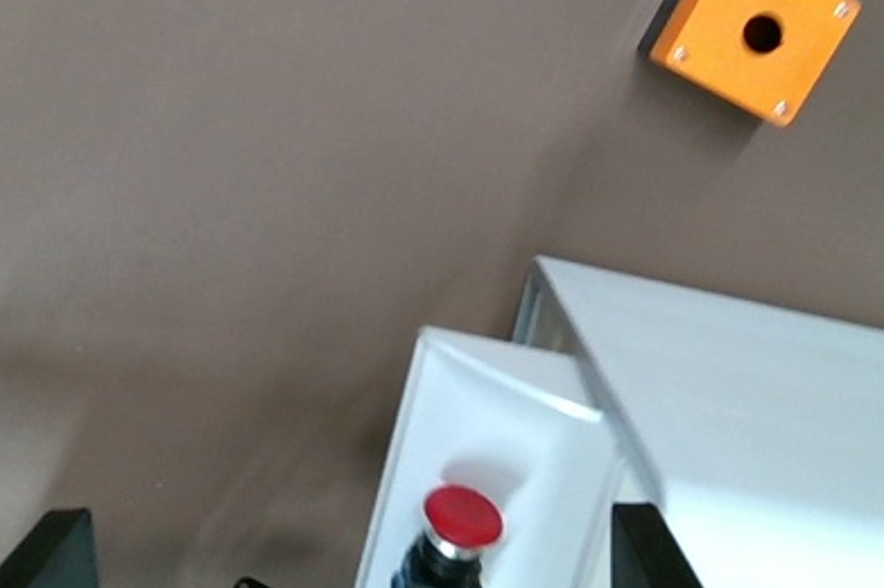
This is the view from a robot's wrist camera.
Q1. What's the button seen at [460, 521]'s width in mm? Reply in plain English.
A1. Approximately 36 mm.

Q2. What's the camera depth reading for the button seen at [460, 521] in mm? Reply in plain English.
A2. About 390 mm.

